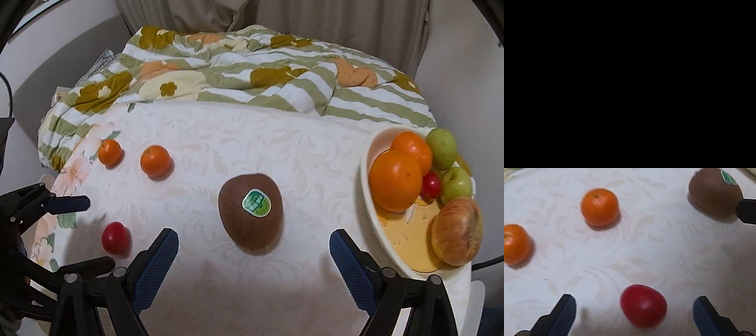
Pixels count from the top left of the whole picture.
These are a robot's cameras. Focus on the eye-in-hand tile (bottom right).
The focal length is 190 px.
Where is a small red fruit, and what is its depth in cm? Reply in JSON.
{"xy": [643, 310], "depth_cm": 12.4}
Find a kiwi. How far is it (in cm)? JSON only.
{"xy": [715, 193], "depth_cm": 17.1}
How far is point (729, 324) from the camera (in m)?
0.08
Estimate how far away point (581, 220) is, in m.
0.18
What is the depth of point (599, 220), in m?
0.17
